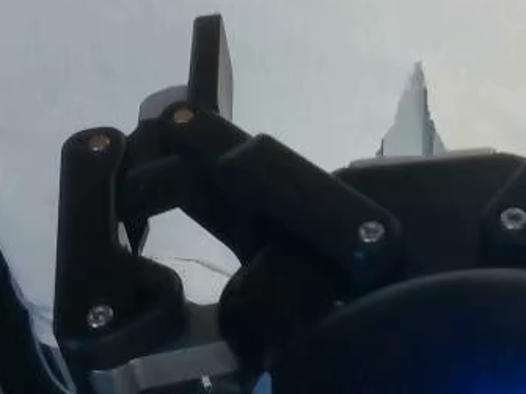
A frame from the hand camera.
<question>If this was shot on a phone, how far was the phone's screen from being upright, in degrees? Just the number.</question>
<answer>40</answer>
